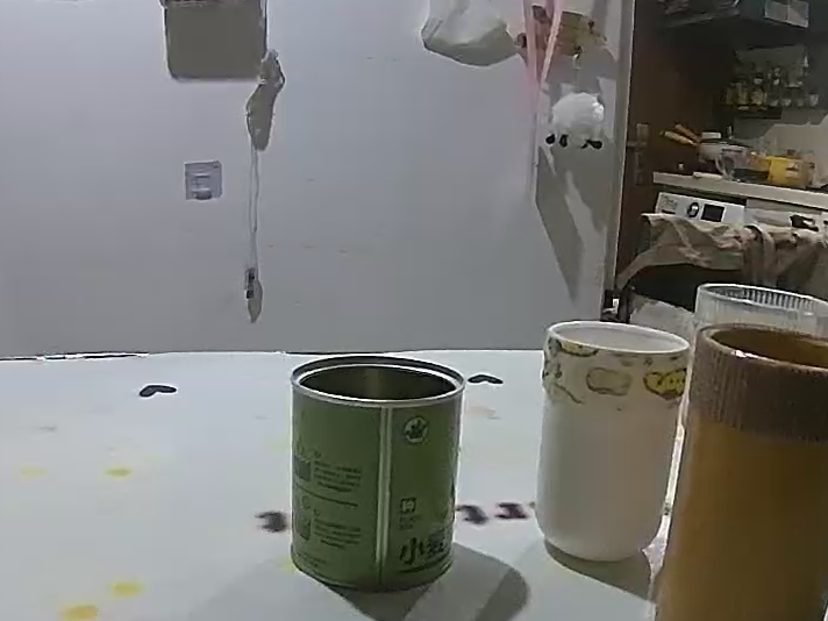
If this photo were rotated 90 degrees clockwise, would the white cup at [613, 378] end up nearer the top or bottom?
Bottom.
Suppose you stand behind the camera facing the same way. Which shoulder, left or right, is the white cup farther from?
Left.
